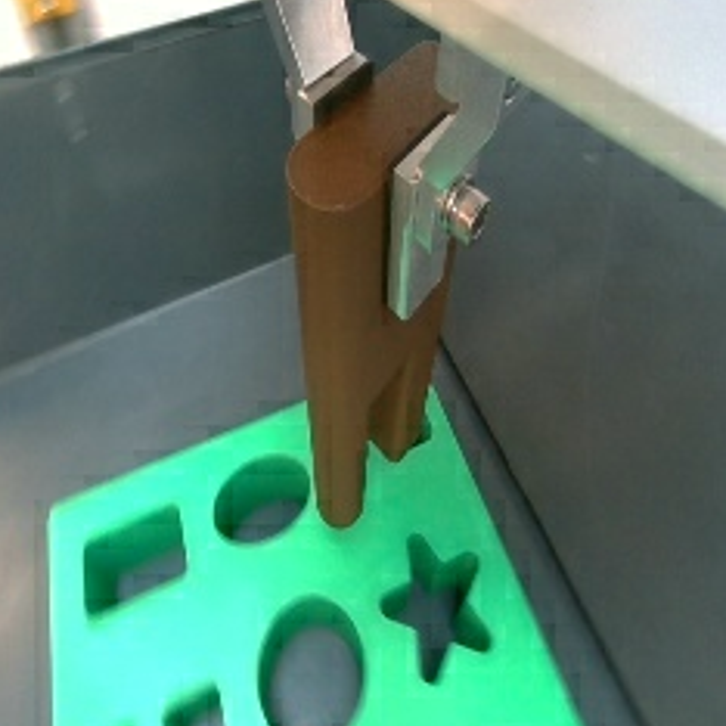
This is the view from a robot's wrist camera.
Q: Estimate the camera's range to the point at (535, 482). Answer in cm. Number only.
A: 32.1
Q: What is the distance between the camera and the point at (584, 352) in cm? Number only.
A: 30.6
Q: Now determine: the point at (538, 687) or the point at (44, 91), which is farther from the camera?
A: point at (44, 91)
Q: How far does the point at (420, 594) lie from the point of view of this shot in cm? Number only.
A: 29.8
Q: how far apart the point at (420, 594) and the point at (538, 687)
Answer in cm. Number only.
A: 8.0
Q: Could you check if the point at (271, 197) is closer to the camera than 24 cm? True or false?
A: False.
